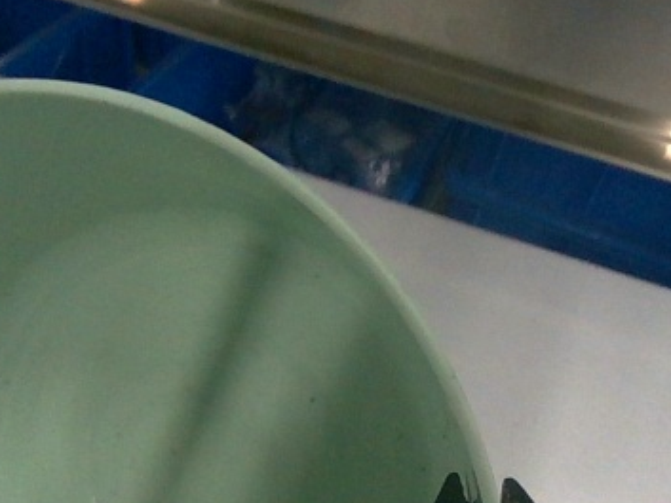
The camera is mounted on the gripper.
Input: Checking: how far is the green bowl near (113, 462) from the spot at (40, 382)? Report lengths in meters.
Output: 0.020 m.
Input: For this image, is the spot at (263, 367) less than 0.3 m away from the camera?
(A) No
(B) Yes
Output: (B)
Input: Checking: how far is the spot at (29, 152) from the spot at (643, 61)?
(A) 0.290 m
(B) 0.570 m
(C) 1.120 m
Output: (A)
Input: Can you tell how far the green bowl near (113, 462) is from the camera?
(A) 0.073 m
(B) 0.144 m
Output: (B)
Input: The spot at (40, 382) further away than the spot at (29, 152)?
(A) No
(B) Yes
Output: (B)
